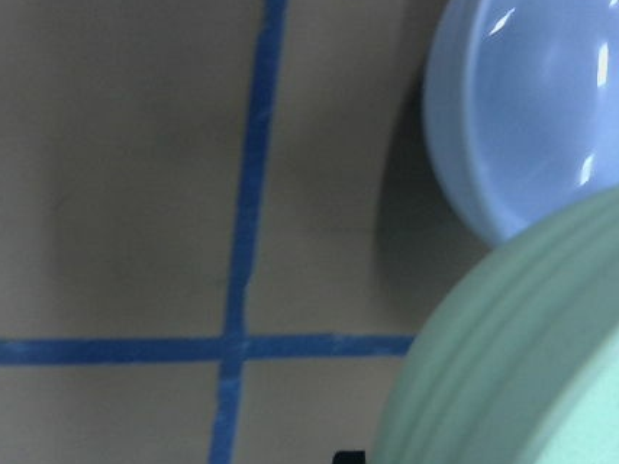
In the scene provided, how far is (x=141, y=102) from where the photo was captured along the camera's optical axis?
25.0 cm

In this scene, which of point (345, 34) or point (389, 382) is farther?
point (389, 382)

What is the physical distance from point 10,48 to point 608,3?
0.24m

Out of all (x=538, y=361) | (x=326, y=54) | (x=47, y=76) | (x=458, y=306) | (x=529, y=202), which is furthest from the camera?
(x=529, y=202)

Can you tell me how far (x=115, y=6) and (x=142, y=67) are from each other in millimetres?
22

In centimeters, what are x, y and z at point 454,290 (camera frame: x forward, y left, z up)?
(13.4, -2.9, -1.2)

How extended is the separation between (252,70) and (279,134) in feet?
0.09

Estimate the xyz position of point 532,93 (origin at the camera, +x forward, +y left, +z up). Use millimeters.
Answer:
(303, -100, 62)

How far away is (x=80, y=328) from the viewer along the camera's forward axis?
0.846ft

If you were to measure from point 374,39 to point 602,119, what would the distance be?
0.12m

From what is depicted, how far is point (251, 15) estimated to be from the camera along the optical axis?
258 millimetres

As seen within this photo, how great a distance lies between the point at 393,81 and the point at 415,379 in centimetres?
18.2

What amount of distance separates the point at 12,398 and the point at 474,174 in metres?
0.19

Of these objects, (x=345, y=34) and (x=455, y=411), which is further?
(x=345, y=34)

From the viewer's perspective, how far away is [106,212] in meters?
0.25

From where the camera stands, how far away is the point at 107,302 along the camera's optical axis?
260mm

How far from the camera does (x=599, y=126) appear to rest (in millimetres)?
309

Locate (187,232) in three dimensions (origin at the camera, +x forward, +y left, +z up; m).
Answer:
(0.266, 0.047, 0.000)

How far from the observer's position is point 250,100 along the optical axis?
0.866ft

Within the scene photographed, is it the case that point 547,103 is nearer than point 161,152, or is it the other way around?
point 161,152

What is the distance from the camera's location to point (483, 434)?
10.0cm

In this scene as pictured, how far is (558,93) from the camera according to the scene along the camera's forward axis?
307 mm

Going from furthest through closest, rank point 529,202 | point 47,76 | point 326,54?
1. point 529,202
2. point 326,54
3. point 47,76
